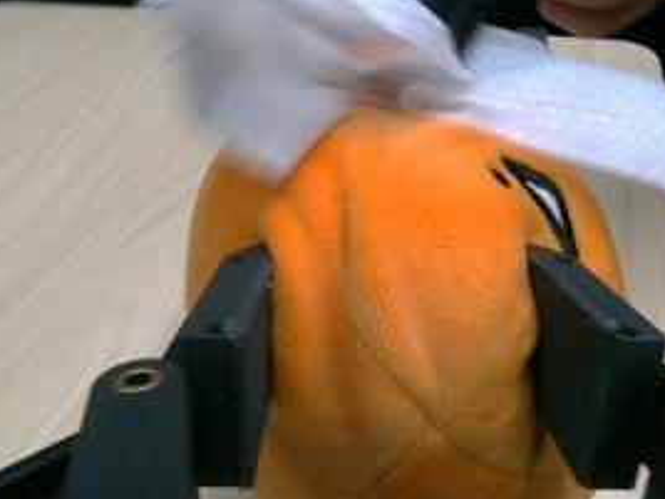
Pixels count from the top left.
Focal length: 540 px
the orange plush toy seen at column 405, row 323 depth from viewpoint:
10.0 cm
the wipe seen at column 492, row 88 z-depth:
13.4 cm
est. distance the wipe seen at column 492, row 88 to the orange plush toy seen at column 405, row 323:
6.9 cm
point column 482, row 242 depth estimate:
8.7 cm
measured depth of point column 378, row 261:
10.3 cm
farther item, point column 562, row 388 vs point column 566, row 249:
Point column 566, row 249
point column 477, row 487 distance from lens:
9.1 cm
